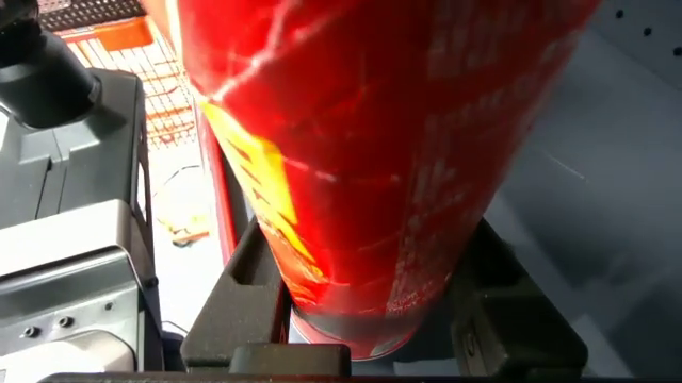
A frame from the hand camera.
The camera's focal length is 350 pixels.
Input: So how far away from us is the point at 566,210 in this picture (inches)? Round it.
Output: 7in
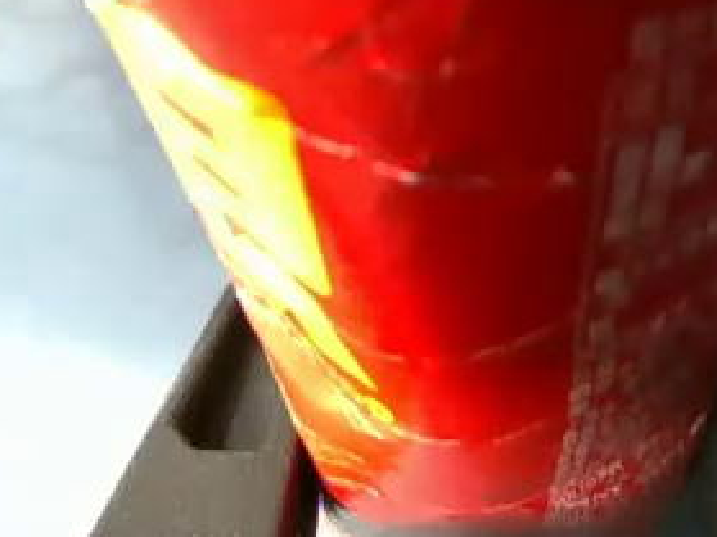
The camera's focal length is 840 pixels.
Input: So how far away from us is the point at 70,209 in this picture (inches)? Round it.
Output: 10in
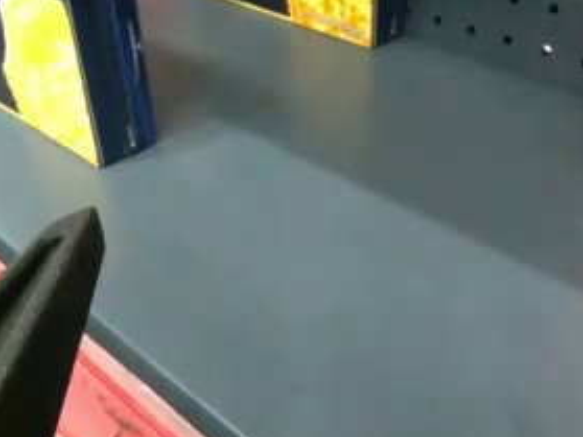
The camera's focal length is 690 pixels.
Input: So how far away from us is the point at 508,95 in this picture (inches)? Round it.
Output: 17in
